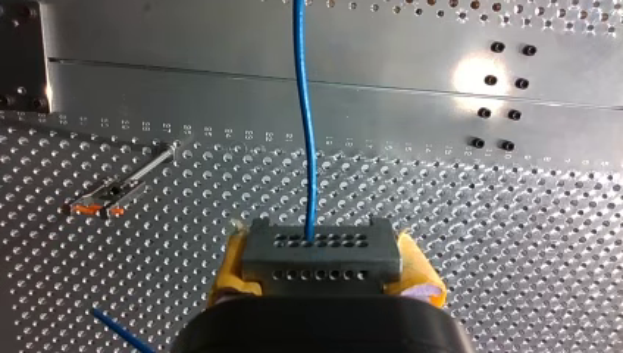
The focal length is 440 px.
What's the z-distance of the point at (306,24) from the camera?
40.5 cm

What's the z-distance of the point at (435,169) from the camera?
44.9 cm

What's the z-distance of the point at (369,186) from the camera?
45.4 cm

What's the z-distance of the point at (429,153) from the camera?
44.5 cm

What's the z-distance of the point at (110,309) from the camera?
49.6 cm

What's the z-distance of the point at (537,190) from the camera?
45.7 cm

